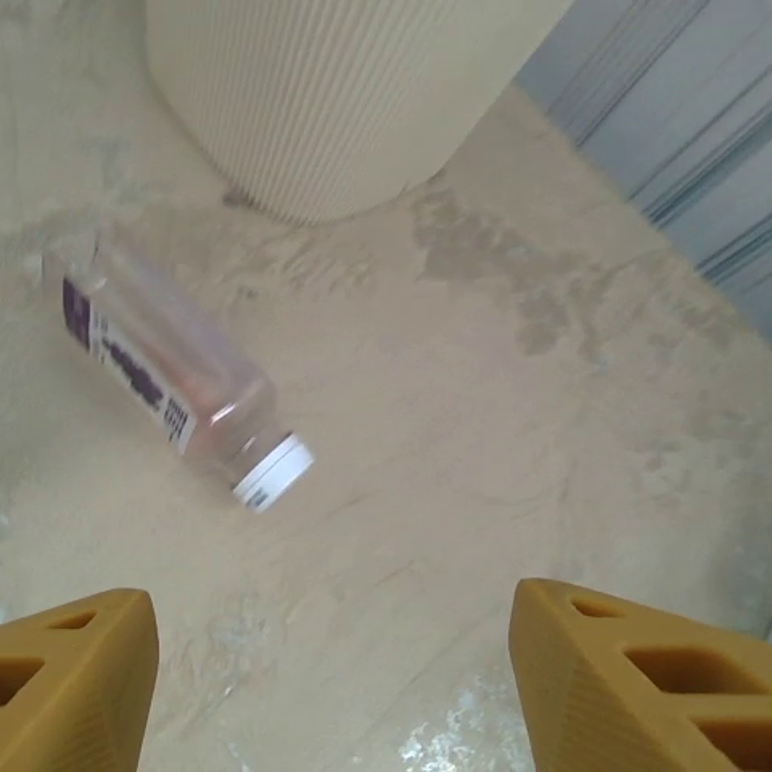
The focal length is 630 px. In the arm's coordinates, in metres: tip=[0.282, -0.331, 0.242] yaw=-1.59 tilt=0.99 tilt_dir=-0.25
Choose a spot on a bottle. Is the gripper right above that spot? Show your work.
Bottle: pixel (169, 372)
Going straight down, the gripper lands at: (165, 680)
Offset right in the image ≈ -0.019 m
Offset up in the image ≈ 0.123 m
Image right, in the arm's axes = (cos(yaw), sin(yaw)) = (cos(-1.59), sin(-1.59)) = (-0.019, -1.000)
Image up, in the arm's axes = (-sin(yaw), cos(yaw)) = (1.000, -0.019)
Move = offset right × image right + offset up × image up = -0.019 × (-0.019, -1.000) + 0.123 × (1.000, -0.019) = (0.123, 0.017) m
Target = tip + move = (0.282, -0.331) + (0.123, 0.017) = (0.405, -0.314) m
Distance to move = √(0.123² + 0.017²) = 0.124 m
Lined up (within 0.02 m)? 0.124 ≥ 0.02, so no
